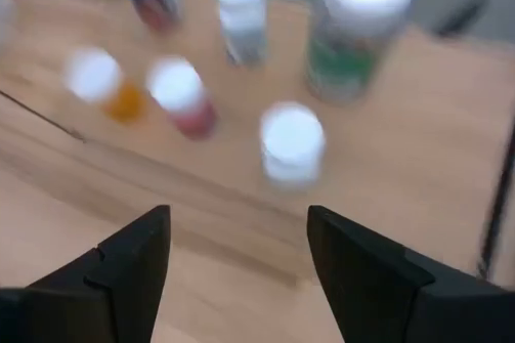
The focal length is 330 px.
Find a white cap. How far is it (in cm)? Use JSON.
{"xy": [94, 75], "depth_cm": 27.9}
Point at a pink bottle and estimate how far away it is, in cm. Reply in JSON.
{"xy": [174, 83], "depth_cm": 24.9}
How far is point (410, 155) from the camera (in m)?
0.278
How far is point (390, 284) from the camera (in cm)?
6.5
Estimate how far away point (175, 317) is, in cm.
32.1
